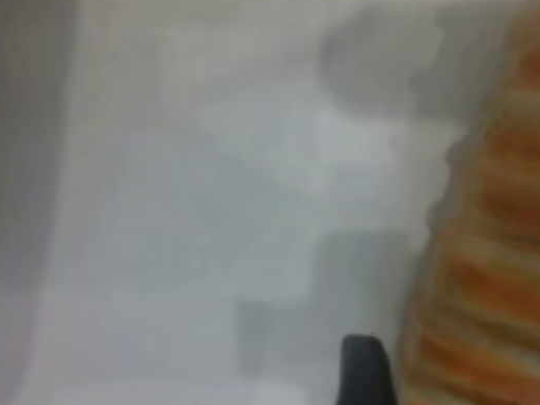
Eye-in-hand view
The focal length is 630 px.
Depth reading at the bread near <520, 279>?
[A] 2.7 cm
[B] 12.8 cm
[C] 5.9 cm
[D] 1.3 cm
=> B
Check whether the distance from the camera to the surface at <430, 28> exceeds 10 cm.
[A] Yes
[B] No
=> A
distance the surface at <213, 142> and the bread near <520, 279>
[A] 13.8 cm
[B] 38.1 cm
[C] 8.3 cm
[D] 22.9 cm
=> C
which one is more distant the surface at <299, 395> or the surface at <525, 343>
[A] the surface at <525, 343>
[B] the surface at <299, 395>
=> B
